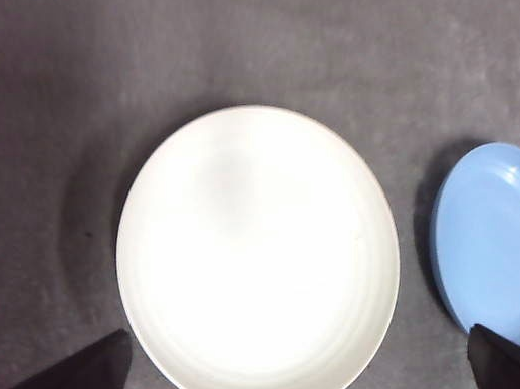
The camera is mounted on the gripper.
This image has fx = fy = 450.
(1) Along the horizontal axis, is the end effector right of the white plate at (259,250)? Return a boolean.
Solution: True
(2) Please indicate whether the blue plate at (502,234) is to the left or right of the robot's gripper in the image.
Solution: Right
